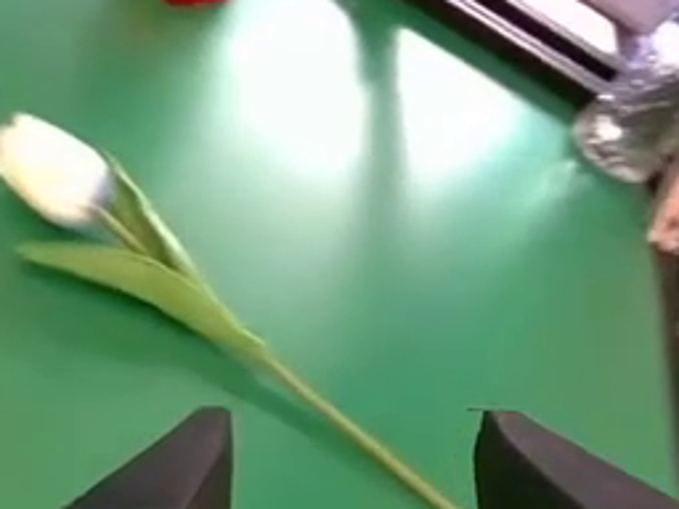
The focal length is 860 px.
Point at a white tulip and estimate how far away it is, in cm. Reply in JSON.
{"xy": [46, 163], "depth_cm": 33.0}
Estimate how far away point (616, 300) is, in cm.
50.7
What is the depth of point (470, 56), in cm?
60.3
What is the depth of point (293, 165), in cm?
44.8
